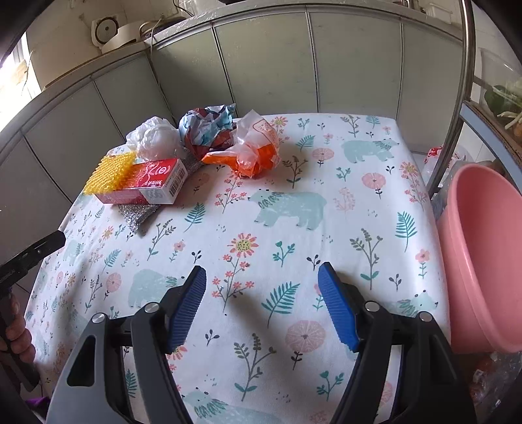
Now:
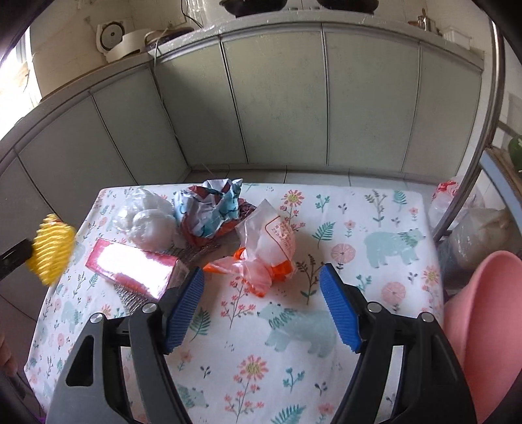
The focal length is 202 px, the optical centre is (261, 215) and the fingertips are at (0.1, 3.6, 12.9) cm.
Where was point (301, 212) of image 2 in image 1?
[286, 130]
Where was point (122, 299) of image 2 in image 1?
[125, 217]
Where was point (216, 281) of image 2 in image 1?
[212, 180]
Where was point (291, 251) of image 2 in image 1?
[274, 140]
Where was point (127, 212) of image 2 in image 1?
[139, 130]
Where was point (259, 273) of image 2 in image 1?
[247, 154]
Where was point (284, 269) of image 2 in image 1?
[269, 151]
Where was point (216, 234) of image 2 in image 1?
[213, 141]
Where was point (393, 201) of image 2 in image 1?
[367, 121]
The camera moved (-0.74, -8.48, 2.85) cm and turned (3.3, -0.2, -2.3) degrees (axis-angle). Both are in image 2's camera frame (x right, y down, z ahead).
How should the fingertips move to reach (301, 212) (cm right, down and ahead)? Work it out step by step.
In image 1: (286, 130)
Lens distortion: too large to triangulate
Depth by eye ≈ 20.4 cm
Right of the camera = (x - centre x) * depth / focal length = (301 - 261) * 20.4 / 202 = 4.0 cm
Down from the camera = (y - centre y) * depth / focal length = (212 - 215) * 20.4 / 202 = -0.3 cm
From the fingertips = (right, down, depth) - fingertips = (4.0, -0.3, 20.4) - (0.1, 3.6, 12.9) = (3.9, -3.9, 7.5) cm
If I closed now, would that point be between the fingertips? no
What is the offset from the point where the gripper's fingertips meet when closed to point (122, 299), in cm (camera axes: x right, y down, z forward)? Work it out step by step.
In image 1: (125, 217)
Lens distortion: too large to triangulate
Depth by eye ≈ 16.4 cm
Right of the camera ≈ -15.0 cm
Down from the camera ≈ 9.0 cm
From the fingertips = (right, down, depth) - fingertips = (-15.0, 9.0, 16.4) - (0.1, 3.6, 12.9) = (-15.1, 5.4, 3.5) cm
If I closed now, would that point be between the fingertips? no
